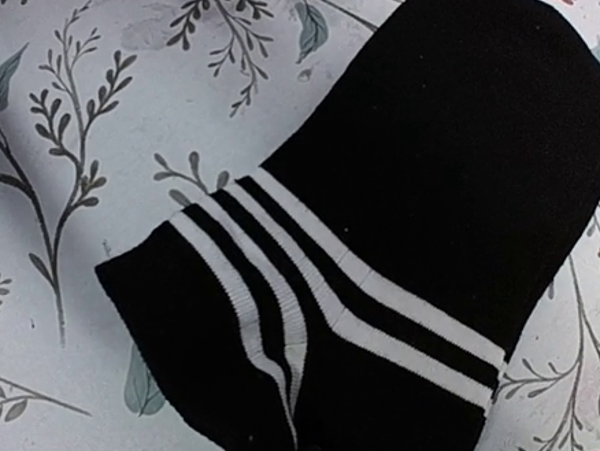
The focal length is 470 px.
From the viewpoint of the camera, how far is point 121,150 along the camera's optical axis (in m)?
0.123

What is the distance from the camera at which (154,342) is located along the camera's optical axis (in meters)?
0.097

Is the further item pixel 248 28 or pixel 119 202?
pixel 248 28

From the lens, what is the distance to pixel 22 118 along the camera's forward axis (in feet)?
0.412

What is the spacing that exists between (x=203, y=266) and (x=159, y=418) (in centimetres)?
3.7

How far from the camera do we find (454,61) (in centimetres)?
12.9

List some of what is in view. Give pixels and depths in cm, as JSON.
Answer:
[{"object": "socks", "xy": [433, 189], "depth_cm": 11.5}]

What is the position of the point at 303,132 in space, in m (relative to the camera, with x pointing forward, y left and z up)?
(0.121, -0.001, 0.024)

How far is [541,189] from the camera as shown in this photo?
118 mm

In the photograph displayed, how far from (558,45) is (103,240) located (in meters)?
0.156

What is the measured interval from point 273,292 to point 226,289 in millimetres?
10

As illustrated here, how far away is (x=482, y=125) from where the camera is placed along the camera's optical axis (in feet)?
0.402

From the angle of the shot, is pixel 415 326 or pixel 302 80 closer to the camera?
pixel 415 326

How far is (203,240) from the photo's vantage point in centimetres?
10.6

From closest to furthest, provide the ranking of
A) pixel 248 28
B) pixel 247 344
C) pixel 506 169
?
pixel 247 344, pixel 506 169, pixel 248 28

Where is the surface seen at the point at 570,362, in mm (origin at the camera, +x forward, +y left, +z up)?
(107, -73, -36)

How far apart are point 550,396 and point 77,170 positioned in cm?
14.2

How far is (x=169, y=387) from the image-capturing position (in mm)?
94
